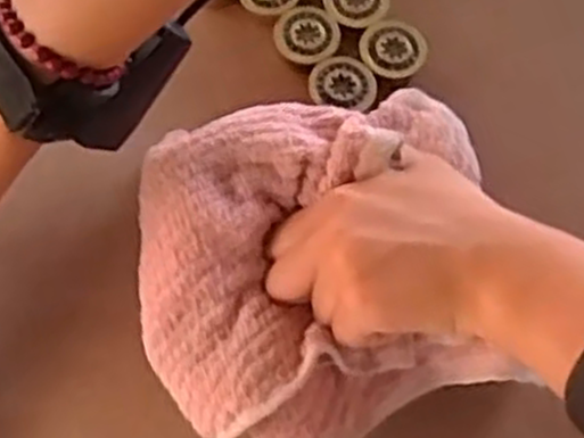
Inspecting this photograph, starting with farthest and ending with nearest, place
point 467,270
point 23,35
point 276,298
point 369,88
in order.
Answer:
point 369,88
point 276,298
point 467,270
point 23,35

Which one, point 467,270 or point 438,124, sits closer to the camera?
point 467,270

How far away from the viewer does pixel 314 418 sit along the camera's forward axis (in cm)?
40.2

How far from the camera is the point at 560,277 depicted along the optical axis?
0.355m

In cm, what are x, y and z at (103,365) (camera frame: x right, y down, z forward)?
(-9.0, 7.0, 43.4)

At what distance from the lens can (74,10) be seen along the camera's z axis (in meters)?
0.320

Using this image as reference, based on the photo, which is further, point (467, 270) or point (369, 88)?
point (369, 88)

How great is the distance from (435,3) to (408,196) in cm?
15.8

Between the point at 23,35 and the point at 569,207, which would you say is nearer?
the point at 23,35

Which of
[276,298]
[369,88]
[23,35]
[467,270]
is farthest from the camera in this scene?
[369,88]

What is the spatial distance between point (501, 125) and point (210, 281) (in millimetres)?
196

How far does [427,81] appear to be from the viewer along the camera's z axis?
1.649 ft

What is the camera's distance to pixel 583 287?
350 millimetres

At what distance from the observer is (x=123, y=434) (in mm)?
425

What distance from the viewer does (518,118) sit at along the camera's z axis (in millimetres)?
509

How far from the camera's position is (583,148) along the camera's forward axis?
0.510 m

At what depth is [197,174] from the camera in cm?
41.0

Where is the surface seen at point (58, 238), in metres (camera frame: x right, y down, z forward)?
(-0.118, 0.010, 0.450)

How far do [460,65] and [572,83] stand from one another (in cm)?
6.1

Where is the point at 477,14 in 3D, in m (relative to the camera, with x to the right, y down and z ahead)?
(0.102, -0.114, 0.508)

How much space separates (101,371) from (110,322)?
2.4cm

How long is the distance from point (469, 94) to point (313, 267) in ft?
0.546

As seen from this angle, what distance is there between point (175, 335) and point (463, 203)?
0.136 m
